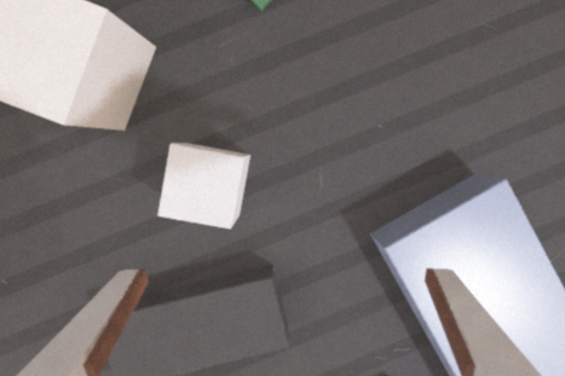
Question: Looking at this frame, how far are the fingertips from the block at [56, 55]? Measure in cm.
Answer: 15 cm

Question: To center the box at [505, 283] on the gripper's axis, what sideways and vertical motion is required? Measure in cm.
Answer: 13 cm right / 7 cm down

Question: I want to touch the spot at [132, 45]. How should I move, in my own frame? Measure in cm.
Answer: 10 cm left / 6 cm up / 12 cm forward

